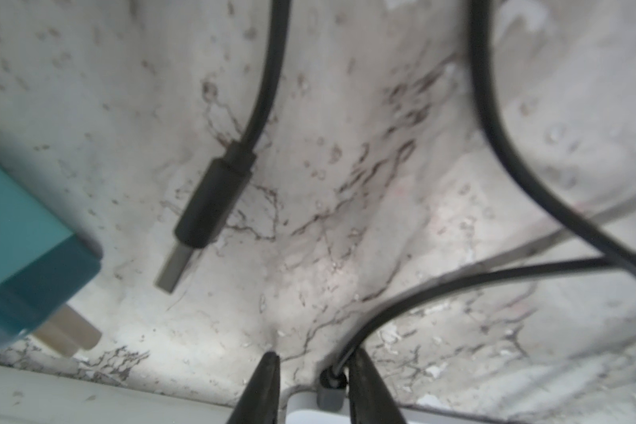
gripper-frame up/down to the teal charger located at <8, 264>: 5 centimeters up
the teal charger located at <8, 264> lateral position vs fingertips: 7 centimeters left
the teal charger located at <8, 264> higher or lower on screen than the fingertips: higher
